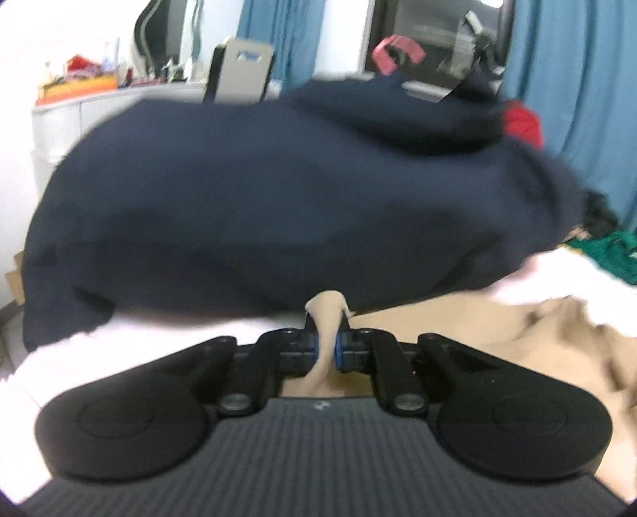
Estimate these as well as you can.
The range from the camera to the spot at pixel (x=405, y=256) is 7.5 in.
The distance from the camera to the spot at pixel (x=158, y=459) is 1.4 in.
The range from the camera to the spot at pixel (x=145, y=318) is 6.9 in.
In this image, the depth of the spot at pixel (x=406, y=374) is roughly 2.7 in.
